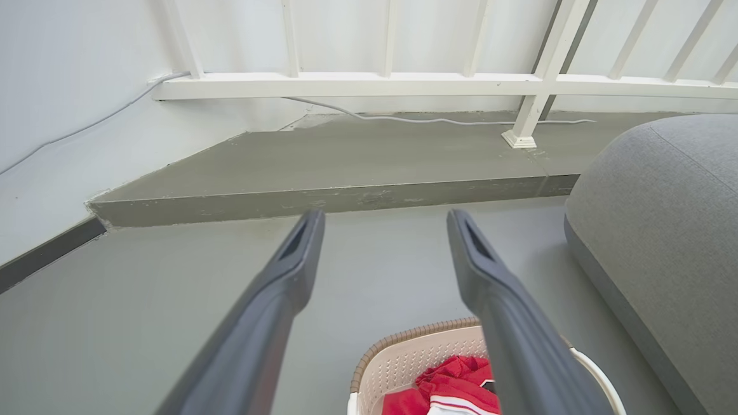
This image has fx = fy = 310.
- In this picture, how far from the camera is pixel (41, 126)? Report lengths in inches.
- 19.1 in
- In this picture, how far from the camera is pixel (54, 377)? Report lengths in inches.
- 17.8 in
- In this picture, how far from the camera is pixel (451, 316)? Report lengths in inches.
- 21.9 in
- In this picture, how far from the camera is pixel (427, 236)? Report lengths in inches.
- 27.0 in
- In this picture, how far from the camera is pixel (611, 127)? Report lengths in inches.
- 37.5 in
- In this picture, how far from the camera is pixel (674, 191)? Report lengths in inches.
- 15.8 in
